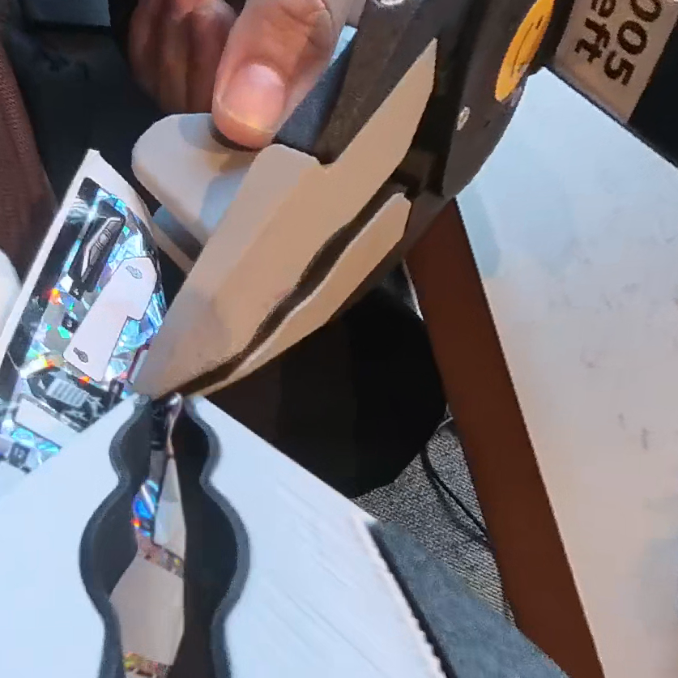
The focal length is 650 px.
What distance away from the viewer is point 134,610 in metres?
0.139

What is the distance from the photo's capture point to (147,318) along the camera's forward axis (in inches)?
6.18

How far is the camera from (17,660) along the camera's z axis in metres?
0.063

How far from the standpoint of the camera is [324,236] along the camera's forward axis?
0.538 ft

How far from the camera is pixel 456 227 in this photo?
10.95 inches

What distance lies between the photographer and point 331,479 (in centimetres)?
42.1

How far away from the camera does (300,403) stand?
0.376 meters

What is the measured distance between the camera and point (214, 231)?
158mm
